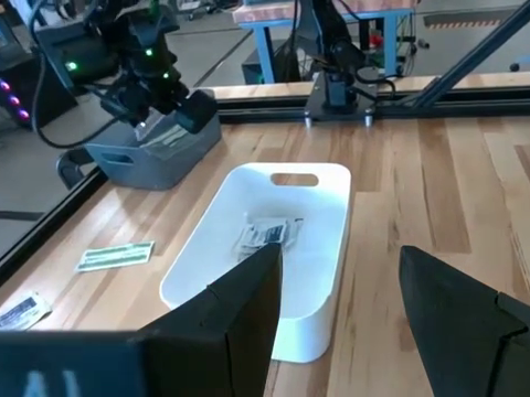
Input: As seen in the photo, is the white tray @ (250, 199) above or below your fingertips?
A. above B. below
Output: A.
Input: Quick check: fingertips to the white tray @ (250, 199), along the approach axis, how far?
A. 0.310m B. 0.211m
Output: A.
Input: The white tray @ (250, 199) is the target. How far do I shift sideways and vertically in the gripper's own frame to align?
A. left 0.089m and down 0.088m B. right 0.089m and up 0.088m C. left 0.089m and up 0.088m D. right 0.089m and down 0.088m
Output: A.
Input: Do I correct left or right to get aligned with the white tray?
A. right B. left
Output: B.
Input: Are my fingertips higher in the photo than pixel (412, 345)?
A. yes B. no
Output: A.
